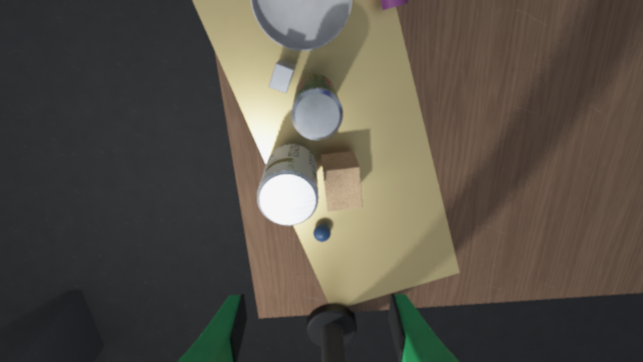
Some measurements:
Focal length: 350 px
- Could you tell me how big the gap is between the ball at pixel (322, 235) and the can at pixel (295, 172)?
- 2.5 inches
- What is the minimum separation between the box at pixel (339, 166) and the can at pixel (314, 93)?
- 2.4 inches
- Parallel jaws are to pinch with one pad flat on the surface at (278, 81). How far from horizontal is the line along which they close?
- 90 deg
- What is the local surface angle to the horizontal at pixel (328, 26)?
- 0 deg
